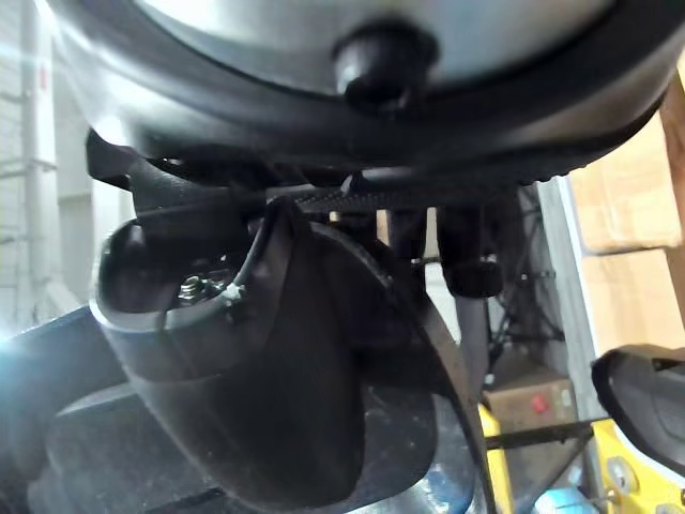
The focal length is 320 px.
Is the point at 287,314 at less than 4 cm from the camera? Nope.
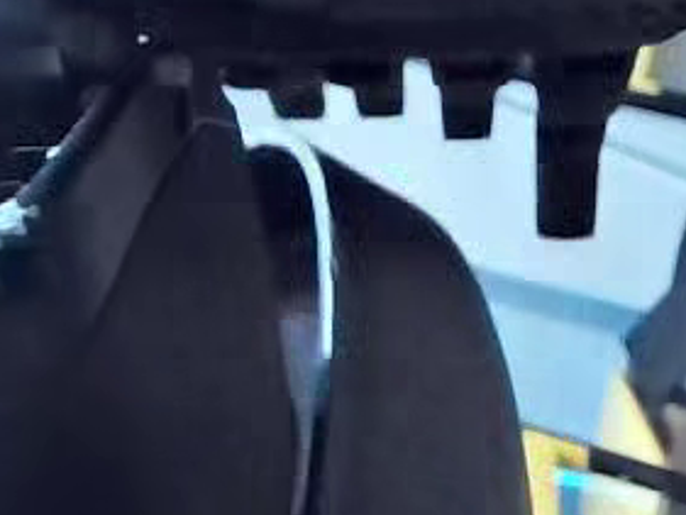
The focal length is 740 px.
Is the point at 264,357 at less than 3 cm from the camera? Nope.
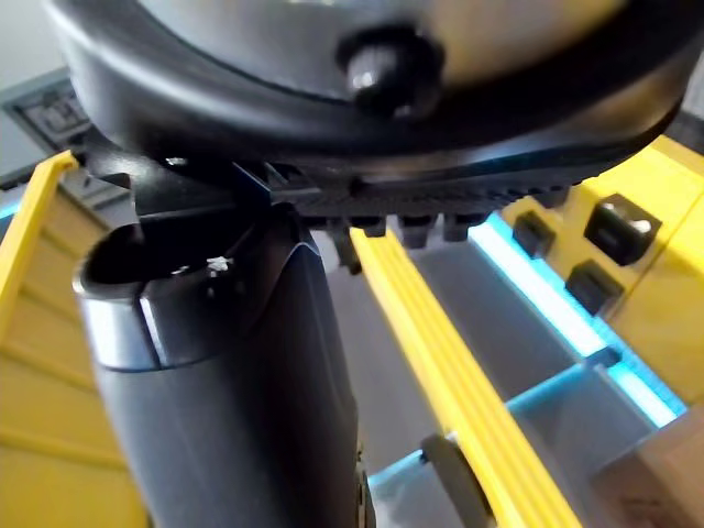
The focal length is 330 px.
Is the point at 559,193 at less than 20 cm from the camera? Yep.
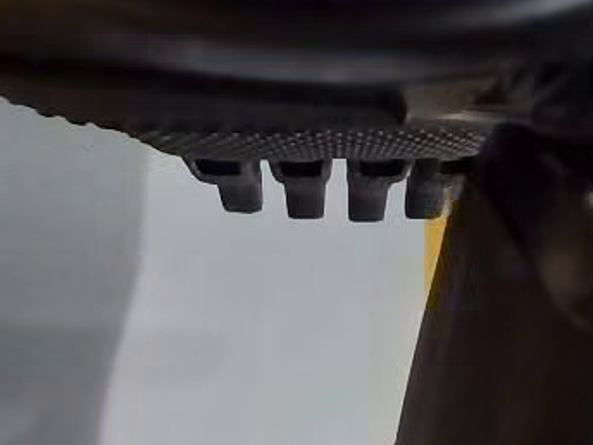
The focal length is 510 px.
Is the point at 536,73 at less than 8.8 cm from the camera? Yep.
